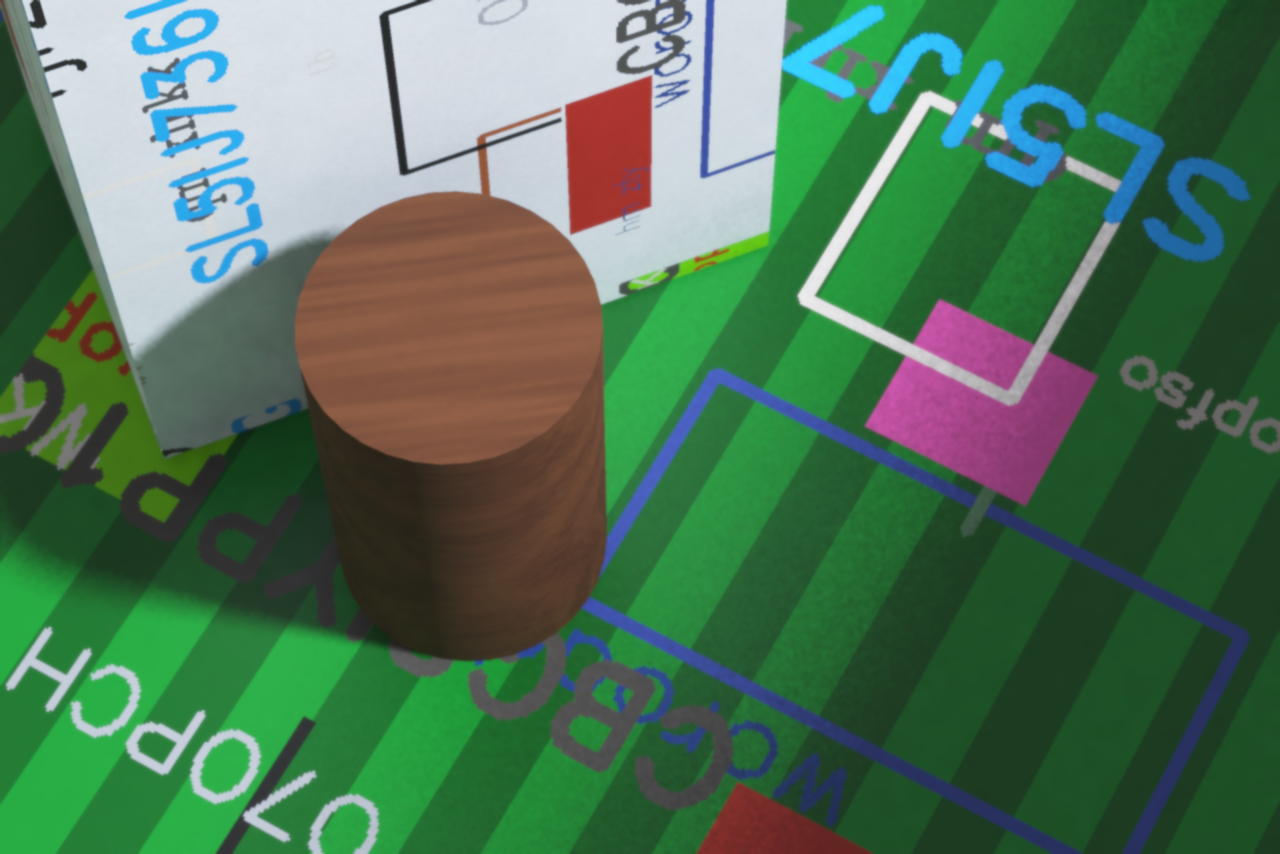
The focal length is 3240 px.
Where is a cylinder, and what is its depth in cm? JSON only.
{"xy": [459, 421], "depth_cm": 40.6}
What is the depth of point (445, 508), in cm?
41.5
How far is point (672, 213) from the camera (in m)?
0.471
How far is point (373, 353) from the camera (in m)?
0.410
